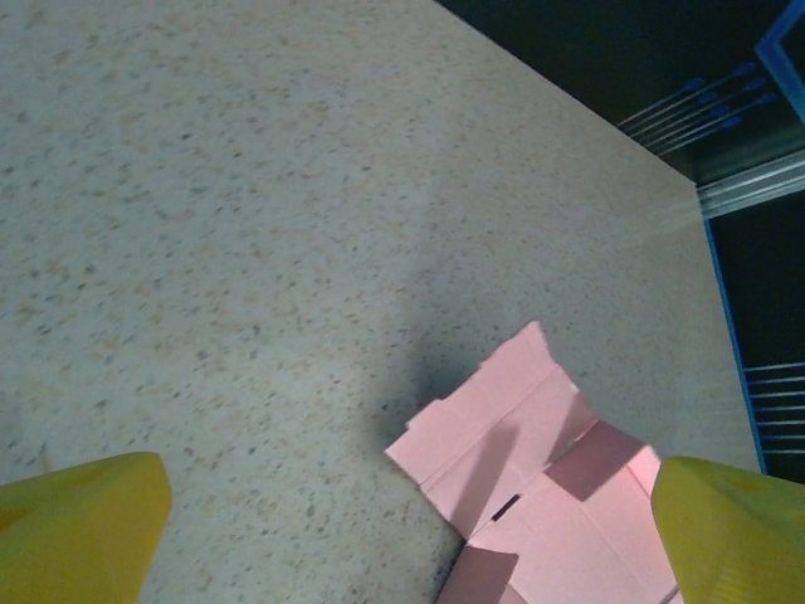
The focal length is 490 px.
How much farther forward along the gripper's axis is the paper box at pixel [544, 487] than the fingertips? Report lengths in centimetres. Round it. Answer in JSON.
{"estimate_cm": 13}

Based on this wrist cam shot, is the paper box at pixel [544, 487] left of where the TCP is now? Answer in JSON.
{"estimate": false}

